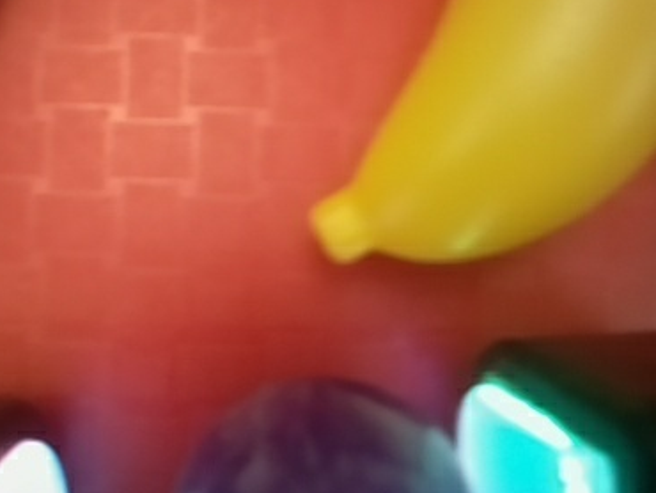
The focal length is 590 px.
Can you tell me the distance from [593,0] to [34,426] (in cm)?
6.6

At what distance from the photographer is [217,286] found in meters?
0.065

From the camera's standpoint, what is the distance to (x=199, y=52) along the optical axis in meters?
0.065

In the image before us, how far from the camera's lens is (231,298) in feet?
0.213

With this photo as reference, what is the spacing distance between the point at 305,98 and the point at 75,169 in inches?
1.07

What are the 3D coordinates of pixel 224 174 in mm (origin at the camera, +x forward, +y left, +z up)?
(65, 12, 8)

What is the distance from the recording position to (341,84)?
0.220ft

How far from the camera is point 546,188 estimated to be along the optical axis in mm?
53

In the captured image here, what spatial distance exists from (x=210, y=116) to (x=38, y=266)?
2.6 cm

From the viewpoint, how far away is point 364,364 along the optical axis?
0.220ft

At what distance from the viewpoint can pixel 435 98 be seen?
0.053m

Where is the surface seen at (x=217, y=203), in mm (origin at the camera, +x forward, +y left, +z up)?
(65, 12, 5)

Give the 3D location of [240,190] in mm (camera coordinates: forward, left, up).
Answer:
(65, 10, 6)

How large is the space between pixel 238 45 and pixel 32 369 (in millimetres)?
43

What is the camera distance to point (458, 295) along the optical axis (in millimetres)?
69

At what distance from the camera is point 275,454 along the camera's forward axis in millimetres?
49
